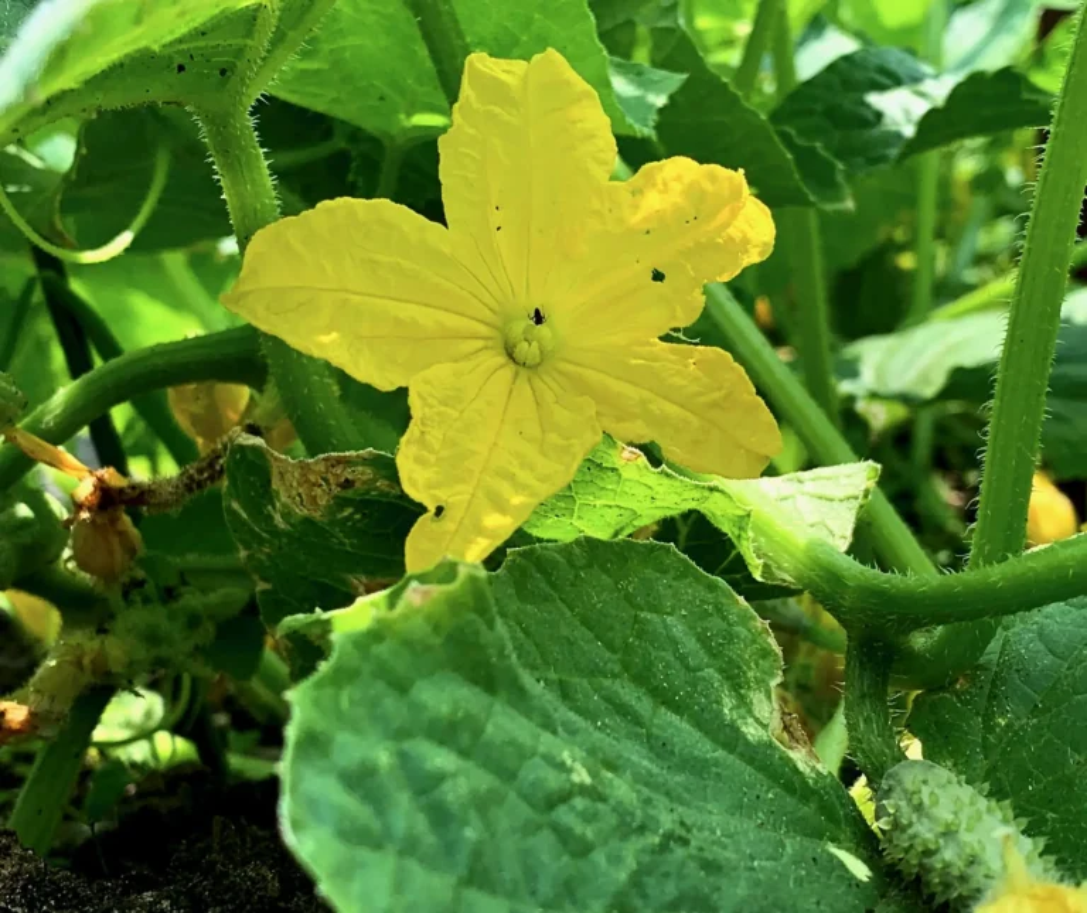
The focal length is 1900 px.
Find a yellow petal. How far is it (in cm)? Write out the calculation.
Pixel: (367, 292)
Endpoints: (245, 263), (497, 323)
Apparent size = √((497 - 245)² + (323 - 263)²) = 259 px
Physical size ≈ 2.5 cm
Distance from the camera = focal length × physical size / apparent size = 1900 × 2.5 / 259 = 18.3 cm
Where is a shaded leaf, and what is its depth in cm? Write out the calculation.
Pixel: (564, 749)
Endpoints: (292, 719), (844, 791)
Apparent size = √((844 - 292)² + (791 - 719)²) = 557 px
Physical size ≈ 4.9 cm
Distance from the camera = focal length × physical size / apparent size = 1900 × 4.9 / 557 = 16.7 cm
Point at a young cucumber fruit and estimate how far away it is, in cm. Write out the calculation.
Pixel: (951, 834)
Endpoints: (879, 787), (1055, 881)
Apparent size = √((1055 - 879)² + (881 - 787)²) = 200 px
Physical size ≈ 1.8 cm
Distance from the camera = focal length × physical size / apparent size = 1900 × 1.8 / 200 = 17.1 cm
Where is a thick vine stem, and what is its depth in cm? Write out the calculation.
Pixel: (248, 220)
Endpoints: (220, 109), (327, 452)
Apparent size = √((327 - 220)² + (452 - 109)²) = 359 px
Physical size ≈ 3.7 cm
Distance from the camera = focal length × physical size / apparent size = 1900 × 3.7 / 359 = 19.6 cm
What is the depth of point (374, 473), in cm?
19.4
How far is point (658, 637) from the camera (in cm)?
18.3
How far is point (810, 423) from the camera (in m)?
0.270
